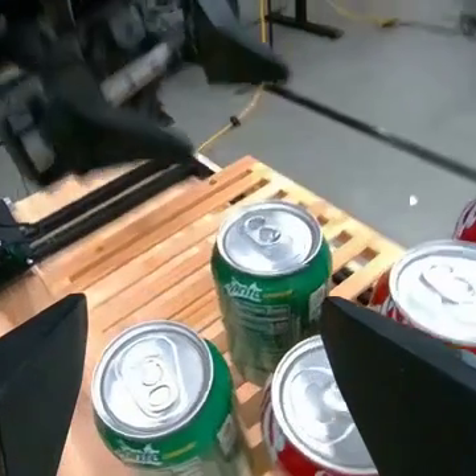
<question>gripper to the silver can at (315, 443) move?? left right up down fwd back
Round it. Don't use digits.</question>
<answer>right by four centimetres, then down by seven centimetres, then forward by two centimetres</answer>
